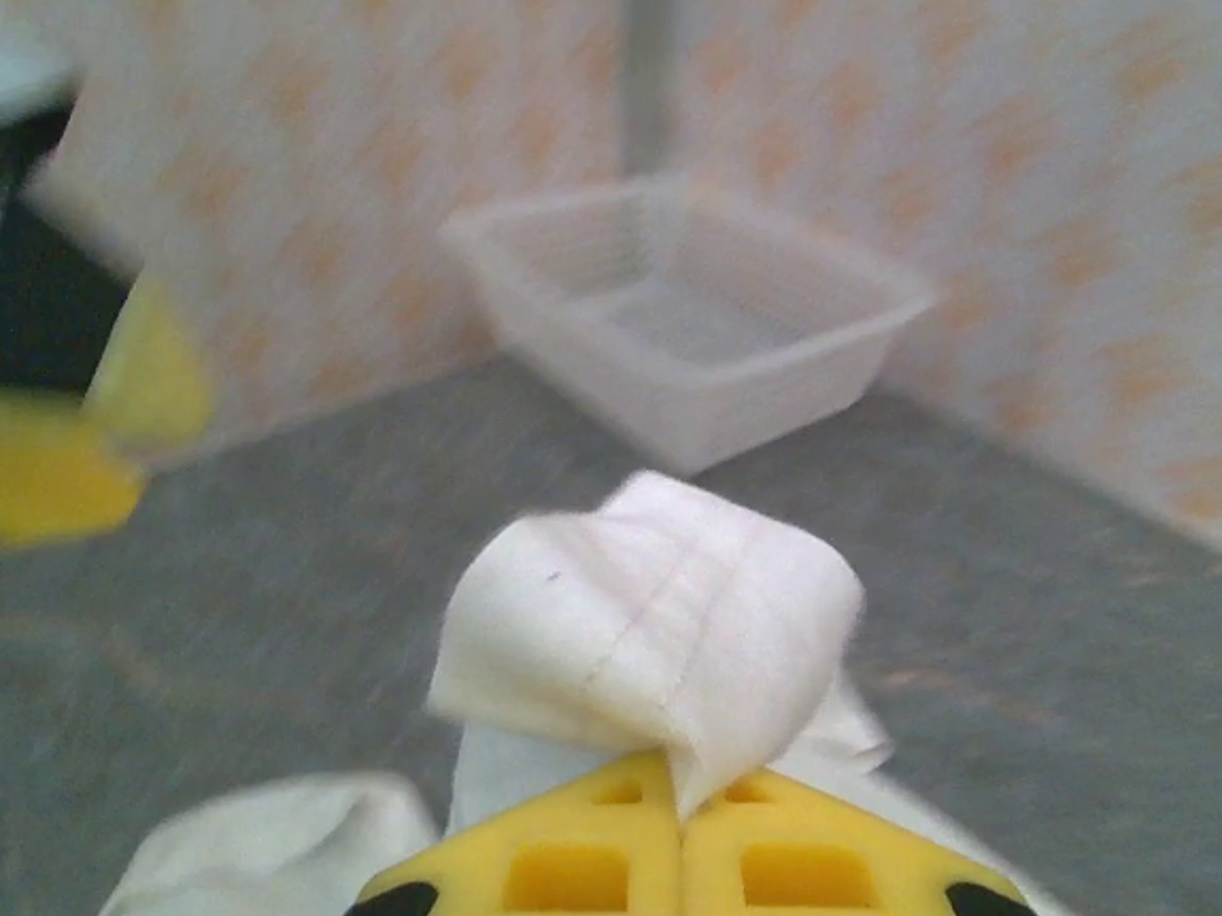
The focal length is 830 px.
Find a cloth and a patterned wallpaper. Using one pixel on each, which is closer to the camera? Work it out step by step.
Cloth: pixel (672, 619), depth ≈ 8.4 cm
Patterned wallpaper: pixel (1116, 158), depth ≈ 53.9 cm
Depths: 8.4 < 53.9
Closer: cloth
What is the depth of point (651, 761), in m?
0.09
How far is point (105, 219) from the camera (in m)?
0.55
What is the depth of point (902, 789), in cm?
40.2
